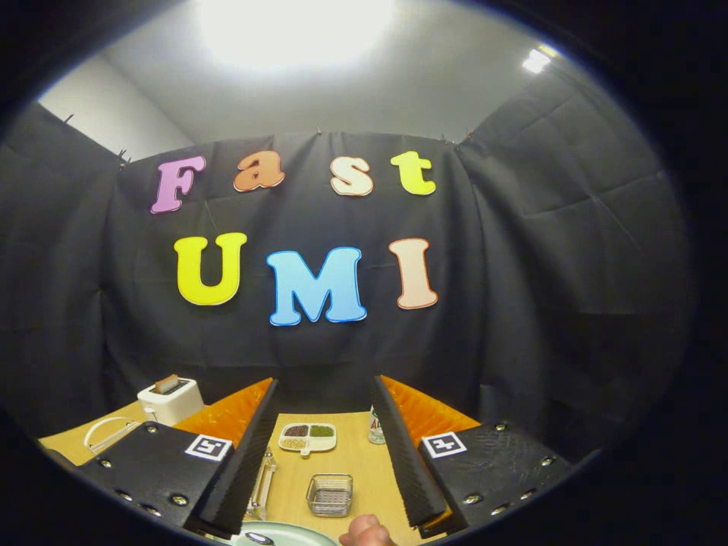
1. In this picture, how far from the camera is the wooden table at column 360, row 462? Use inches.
~16.9 in.
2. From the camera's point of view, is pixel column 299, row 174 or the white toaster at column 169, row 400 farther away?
Pixel column 299, row 174.
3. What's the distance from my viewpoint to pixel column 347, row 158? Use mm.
~958 mm.
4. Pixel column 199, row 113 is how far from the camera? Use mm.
~1352 mm.
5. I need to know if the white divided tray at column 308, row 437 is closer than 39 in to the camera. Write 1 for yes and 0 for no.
1
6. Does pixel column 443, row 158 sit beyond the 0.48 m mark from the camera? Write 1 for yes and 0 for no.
1
